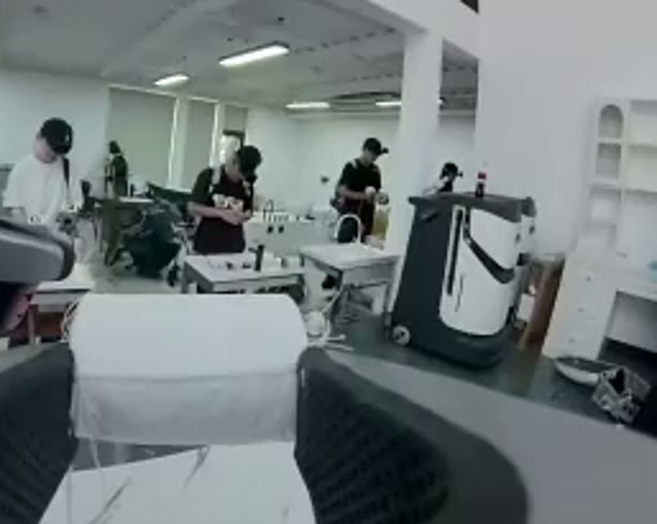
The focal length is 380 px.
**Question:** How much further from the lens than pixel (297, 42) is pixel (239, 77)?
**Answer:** ~128 cm.

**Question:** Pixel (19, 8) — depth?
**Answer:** ~239 cm.

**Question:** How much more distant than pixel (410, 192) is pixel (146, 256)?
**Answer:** ~58 cm.

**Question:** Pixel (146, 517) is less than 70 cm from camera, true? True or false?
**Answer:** True.

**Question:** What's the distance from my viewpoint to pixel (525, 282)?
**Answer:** ~293 cm.

